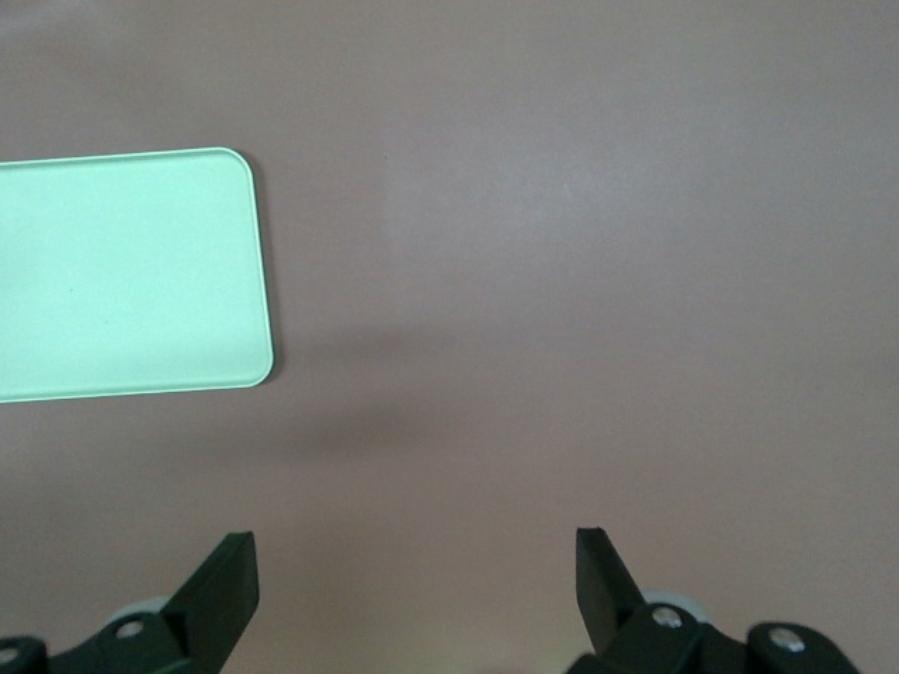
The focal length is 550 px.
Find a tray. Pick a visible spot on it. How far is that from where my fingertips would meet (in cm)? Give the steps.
Where the fingertips would meet: at (417, 537), depth ≈ 16.4 cm
Tray: at (132, 280), depth ≈ 60.9 cm
Forward = object depth − fingertip depth = 60.9 − 16.4 = 44.5 cm
Right of the fingertips ≈ -35.1 cm
Down from the fingertips ≈ -12.7 cm
Distance = √(forward² + right² + down²) = √(44.5² + (-35.1)² + (-12.7)²) = 58.1 cm
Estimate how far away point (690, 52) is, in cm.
57.0
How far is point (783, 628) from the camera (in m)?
0.097
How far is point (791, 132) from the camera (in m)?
0.580
